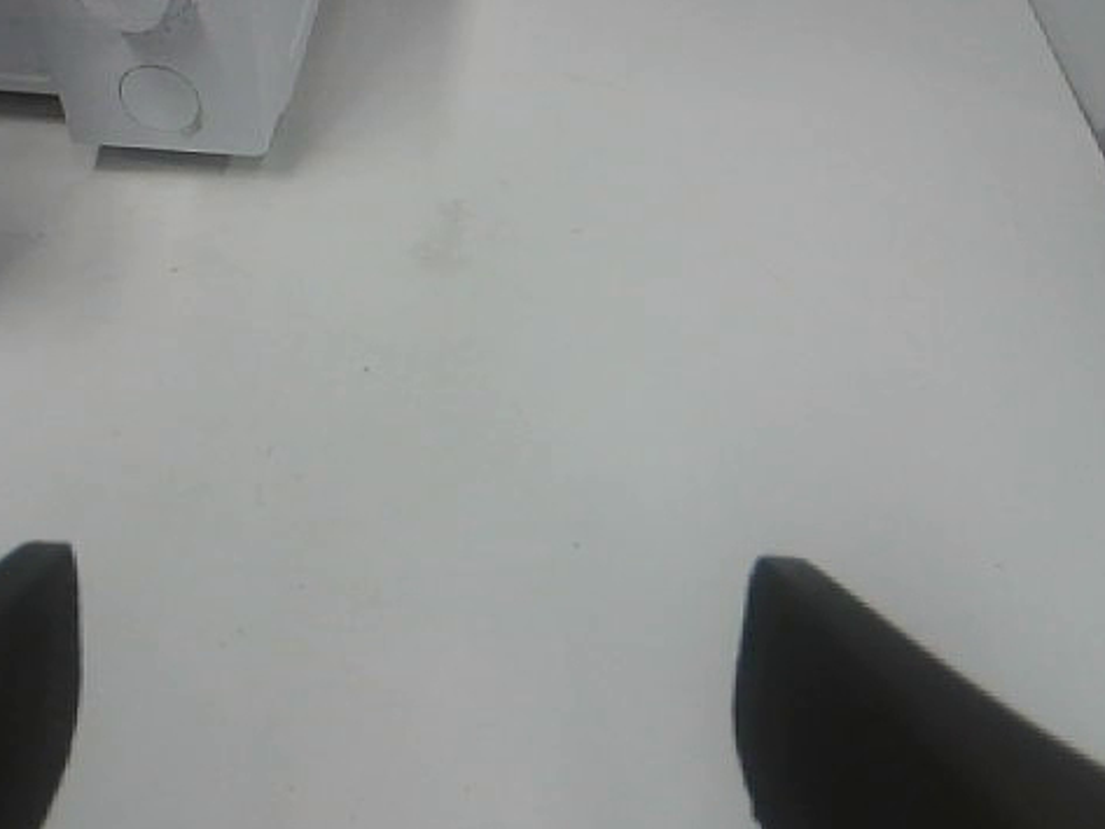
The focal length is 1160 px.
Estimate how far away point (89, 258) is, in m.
0.50
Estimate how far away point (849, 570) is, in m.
0.40
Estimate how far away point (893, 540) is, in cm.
40.8
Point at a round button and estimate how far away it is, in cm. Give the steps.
Location: (157, 96)
Opposite edges: (122, 99), (199, 99)
Size in pixels = 199 - 122 = 77 px
True size ≈ 3.4 cm
Depth = focal length · true size / size in pixels = 1160 · 3.4 / 77 = 51.2 cm
